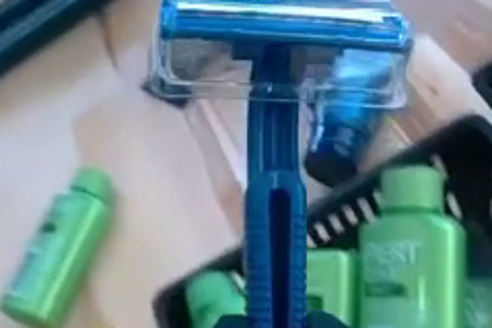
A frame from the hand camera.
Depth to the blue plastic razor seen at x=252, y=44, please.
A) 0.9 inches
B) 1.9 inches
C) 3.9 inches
C
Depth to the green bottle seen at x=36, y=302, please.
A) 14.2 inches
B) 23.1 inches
A
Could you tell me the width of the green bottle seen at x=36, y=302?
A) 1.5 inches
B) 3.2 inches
A
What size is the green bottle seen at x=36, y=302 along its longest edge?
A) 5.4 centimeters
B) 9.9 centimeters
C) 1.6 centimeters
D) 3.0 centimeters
B
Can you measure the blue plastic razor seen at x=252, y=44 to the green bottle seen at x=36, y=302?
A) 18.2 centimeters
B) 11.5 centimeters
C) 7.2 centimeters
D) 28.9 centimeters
D
